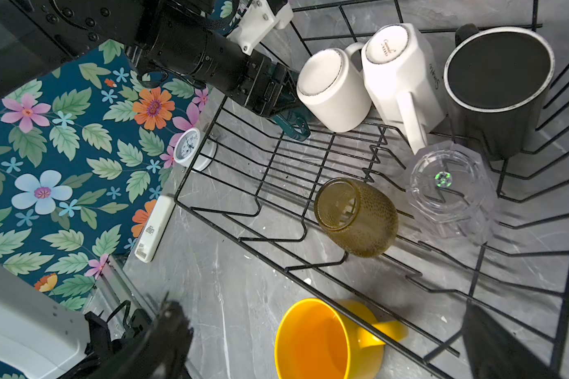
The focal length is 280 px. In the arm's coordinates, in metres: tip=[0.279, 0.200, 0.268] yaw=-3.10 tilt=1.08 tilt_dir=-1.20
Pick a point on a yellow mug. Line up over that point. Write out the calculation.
Yellow mug: pixel (327, 352)
Going straight down, the gripper lands at: (449, 324)
Gap right in the image ≈ -0.139 m
Gap up in the image ≈ -0.024 m
Image right, in the arm's axes = (cos(yaw), sin(yaw)) = (cos(-3.10), sin(-3.10)) = (-0.999, -0.042)
Image up, in the arm's axes = (-sin(yaw), cos(yaw)) = (0.042, -0.999)
Move = gap right · image right + gap up · image up = -0.139 · (-0.999, -0.042) + (-0.024) · (0.042, -0.999) = (0.138, 0.030) m
Goal = tip + move = (0.279, 0.200) + (0.138, 0.030) = (0.417, 0.230) m
Distance to move = √(0.138² + 0.030²) = 0.141 m
Lined up before moving (within 0.02 m)? 0.141 ≥ 0.02, so no
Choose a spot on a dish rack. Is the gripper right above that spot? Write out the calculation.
Dish rack: pixel (275, 173)
Going straight down, the gripper lands at: (449, 324)
Gap right in the image ≈ -0.239 m
Gap up in the image ≈ 0.226 m
Image right, in the arm's axes = (cos(yaw), sin(yaw)) = (cos(-3.10), sin(-3.10)) = (-0.999, -0.042)
Image up, in the arm's axes = (-sin(yaw), cos(yaw)) = (0.042, -0.999)
Move = gap right · image right + gap up · image up = -0.239 · (-0.999, -0.042) + 0.226 · (0.042, -0.999) = (0.248, -0.216) m
Goal = tip + move = (0.279, 0.200) + (0.248, -0.216) = (0.527, -0.016) m
Distance to move = √(0.248² + (-0.216)²) = 0.329 m
Lined up (within 0.02 m)? 0.329 ≥ 0.02, so no
